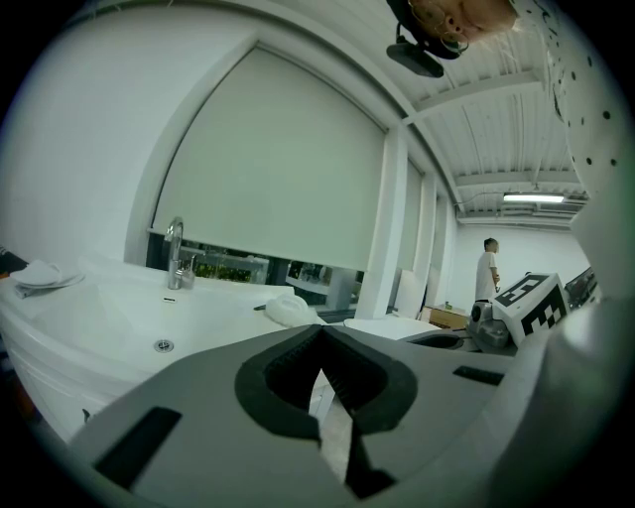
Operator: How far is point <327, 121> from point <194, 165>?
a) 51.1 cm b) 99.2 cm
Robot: b) 99.2 cm
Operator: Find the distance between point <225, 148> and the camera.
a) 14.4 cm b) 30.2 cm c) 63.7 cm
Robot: c) 63.7 cm
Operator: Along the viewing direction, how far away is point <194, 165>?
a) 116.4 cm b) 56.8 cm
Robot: b) 56.8 cm
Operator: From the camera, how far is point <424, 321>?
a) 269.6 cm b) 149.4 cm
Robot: b) 149.4 cm
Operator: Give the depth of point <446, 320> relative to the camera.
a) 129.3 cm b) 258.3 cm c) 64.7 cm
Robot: a) 129.3 cm
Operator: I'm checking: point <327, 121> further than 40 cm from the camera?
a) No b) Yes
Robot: b) Yes
